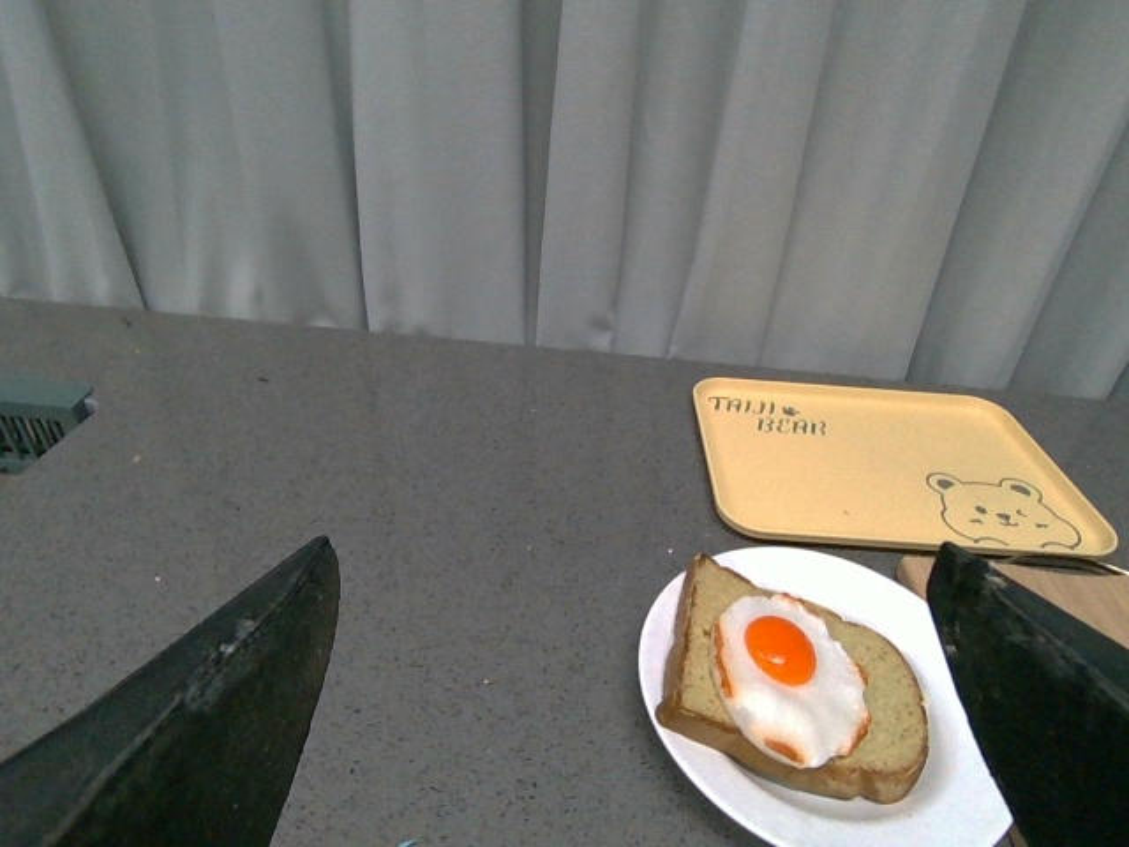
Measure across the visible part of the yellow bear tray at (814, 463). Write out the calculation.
True span ~ 31.5 cm
Opposite edges: (707, 455), (1069, 481)
Span in pixels = sqrt((1069 - 707)**2 + (481 - 455)**2) = 363 px
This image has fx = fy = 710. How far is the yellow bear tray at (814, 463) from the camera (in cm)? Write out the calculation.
Depth = focal length * true span / span in pixels = 710 * 31.5 / 363 = 61.6 cm
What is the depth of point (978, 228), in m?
0.669
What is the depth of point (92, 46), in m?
0.634
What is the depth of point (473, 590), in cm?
46.2
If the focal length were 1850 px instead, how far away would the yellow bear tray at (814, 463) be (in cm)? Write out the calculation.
Depth = focal length * true span / span in pixels = 1850 * 31.5 / 363 = 160.5 cm
